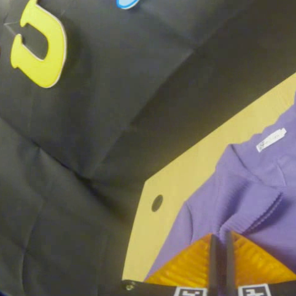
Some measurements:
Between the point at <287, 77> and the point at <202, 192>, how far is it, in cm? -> Approximately 29.5 cm
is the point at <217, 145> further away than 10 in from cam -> Yes
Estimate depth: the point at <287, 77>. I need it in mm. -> Approximately 285 mm
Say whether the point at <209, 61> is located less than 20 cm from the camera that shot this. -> No
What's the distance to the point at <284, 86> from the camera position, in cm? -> Approximately 27.4 cm
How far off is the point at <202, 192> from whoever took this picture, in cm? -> Approximately 29.5 cm
